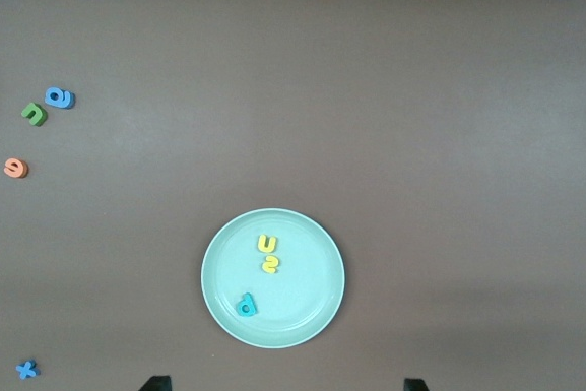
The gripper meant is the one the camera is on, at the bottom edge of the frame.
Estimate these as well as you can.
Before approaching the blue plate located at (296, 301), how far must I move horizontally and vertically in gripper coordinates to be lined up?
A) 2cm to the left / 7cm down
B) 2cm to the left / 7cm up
A) 2cm to the left / 7cm down
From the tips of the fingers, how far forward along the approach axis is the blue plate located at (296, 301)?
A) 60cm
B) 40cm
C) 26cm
B) 40cm
